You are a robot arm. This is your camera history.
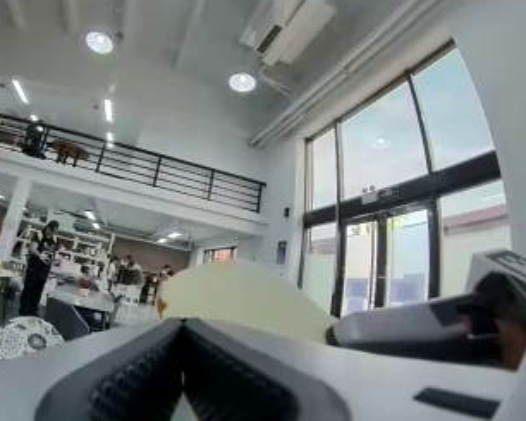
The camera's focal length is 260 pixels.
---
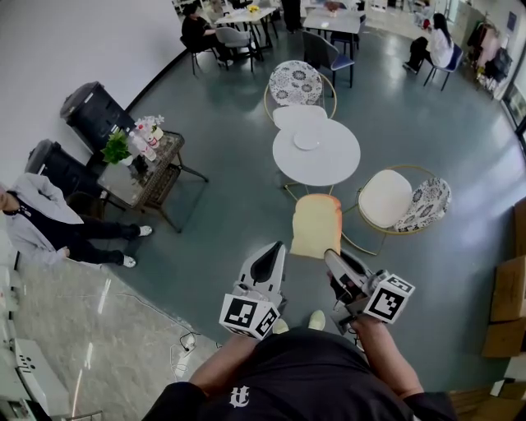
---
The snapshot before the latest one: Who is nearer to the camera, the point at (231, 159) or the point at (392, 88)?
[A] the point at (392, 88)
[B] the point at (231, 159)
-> A
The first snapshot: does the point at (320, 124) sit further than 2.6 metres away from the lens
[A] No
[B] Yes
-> B
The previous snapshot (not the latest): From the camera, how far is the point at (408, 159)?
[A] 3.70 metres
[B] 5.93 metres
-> A
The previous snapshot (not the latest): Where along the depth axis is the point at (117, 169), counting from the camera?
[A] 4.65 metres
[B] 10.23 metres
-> A
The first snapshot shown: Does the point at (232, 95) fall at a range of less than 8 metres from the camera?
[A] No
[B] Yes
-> B
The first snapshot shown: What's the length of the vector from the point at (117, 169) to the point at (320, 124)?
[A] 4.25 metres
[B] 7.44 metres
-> A
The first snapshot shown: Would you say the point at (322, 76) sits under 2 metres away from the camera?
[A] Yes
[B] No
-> B
